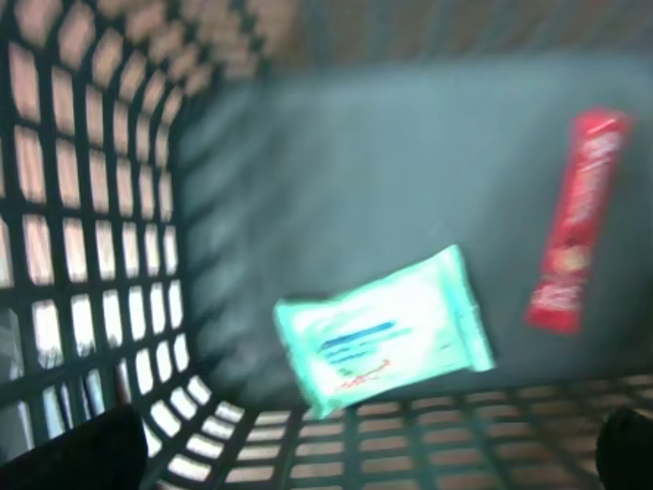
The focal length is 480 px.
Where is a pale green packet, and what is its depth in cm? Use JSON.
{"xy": [392, 335], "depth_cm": 31.4}
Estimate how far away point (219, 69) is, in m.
0.305
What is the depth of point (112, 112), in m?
0.252
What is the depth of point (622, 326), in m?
0.338
